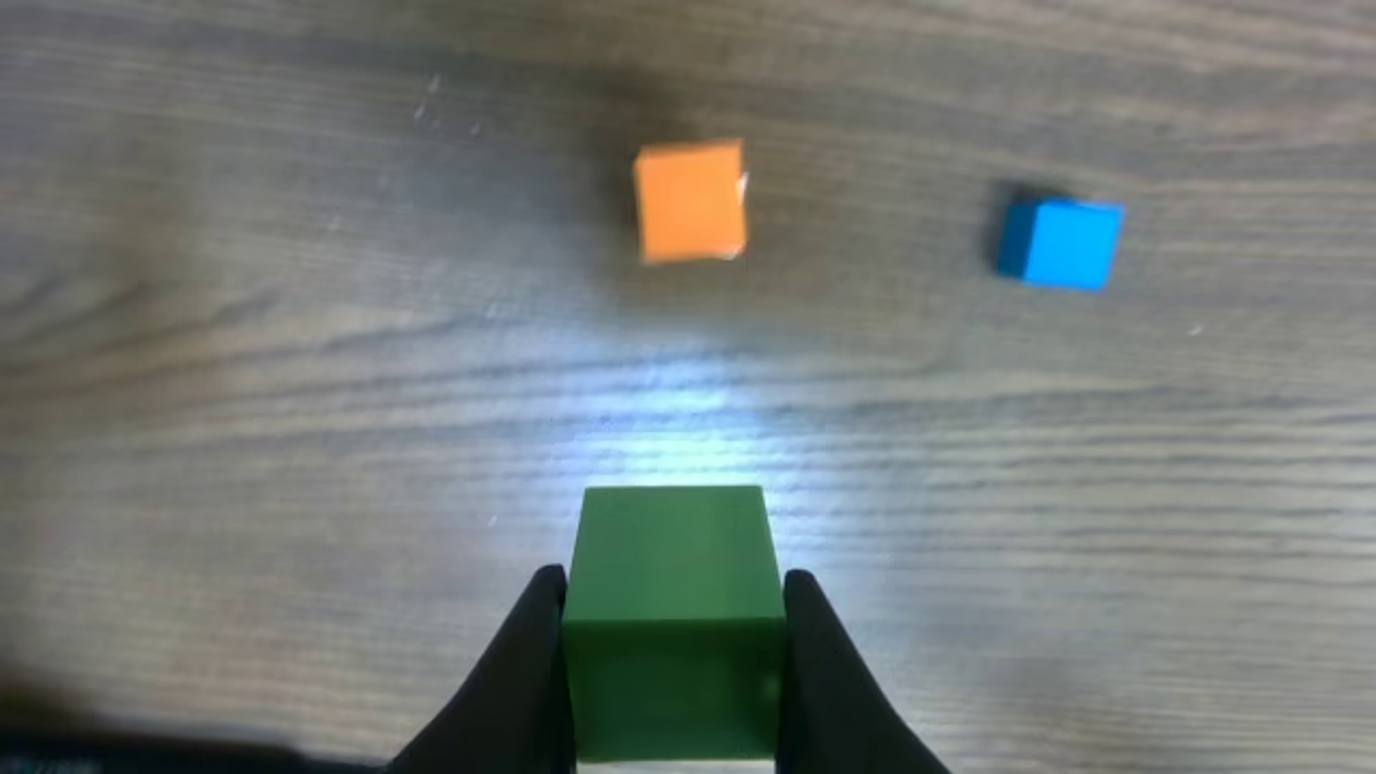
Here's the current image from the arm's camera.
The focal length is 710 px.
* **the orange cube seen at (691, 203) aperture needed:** 3.0cm
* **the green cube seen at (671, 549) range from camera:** 9.0cm
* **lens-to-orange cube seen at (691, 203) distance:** 19.8cm
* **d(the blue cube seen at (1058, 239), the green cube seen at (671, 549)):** 19.5cm
